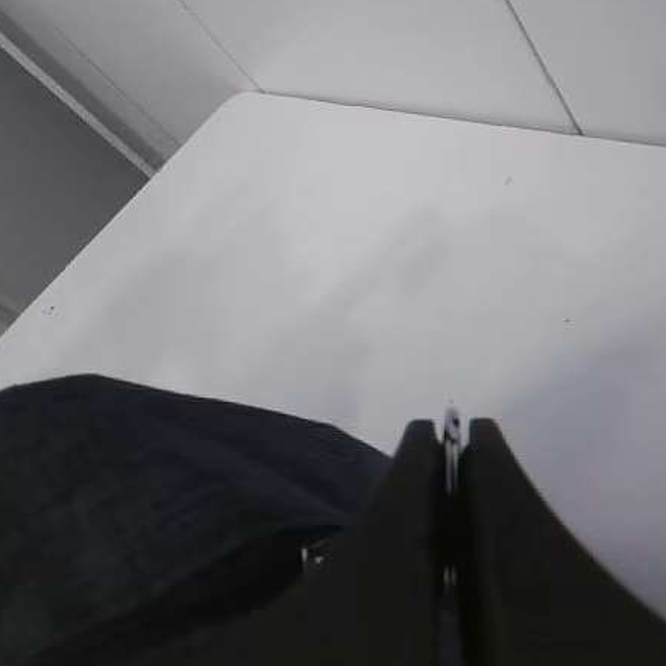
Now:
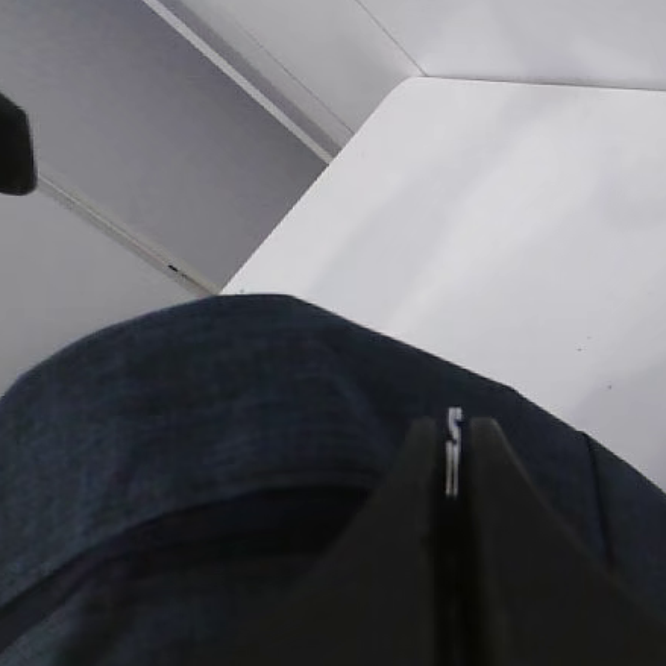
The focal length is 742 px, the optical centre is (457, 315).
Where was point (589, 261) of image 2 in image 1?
[429, 283]
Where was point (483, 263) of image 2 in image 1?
[325, 284]
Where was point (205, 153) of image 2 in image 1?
[8, 161]
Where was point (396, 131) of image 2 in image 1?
[230, 147]
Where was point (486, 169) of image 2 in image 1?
[326, 190]
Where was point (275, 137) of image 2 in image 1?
[90, 146]
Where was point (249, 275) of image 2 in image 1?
[65, 295]
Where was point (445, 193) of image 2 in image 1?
[284, 213]
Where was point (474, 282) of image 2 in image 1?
[316, 303]
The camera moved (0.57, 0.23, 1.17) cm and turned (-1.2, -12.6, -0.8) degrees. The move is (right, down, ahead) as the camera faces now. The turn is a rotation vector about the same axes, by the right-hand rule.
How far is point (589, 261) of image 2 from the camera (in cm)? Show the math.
Same point in image 1: (429, 283)
Lens distortion: small
Without the rotation = (429, 283) rotated by (1.2, 12.6, 0.8) degrees = (594, 267)
Disparity in y = 267 - 261 = 6 px, too small to triangulate
Estimated depth ≈ 38.3 cm
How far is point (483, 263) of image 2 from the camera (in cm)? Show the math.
Same point in image 1: (325, 284)
Lens distortion: small
Without the rotation = (325, 284) rotated by (1.2, 12.6, 0.8) degrees = (490, 268)
Disparity in x = 490 - 483 = 7 px, too small to triangulate
Estimated depth ≈ 45.5 cm
